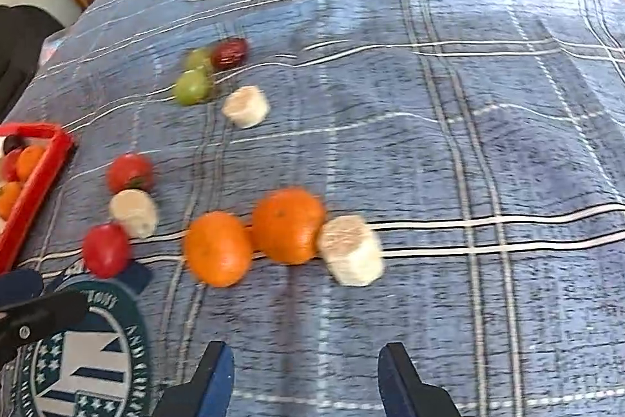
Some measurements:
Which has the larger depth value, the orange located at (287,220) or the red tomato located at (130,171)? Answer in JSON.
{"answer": "red tomato"}
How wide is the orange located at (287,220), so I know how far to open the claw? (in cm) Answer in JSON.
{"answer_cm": 3}
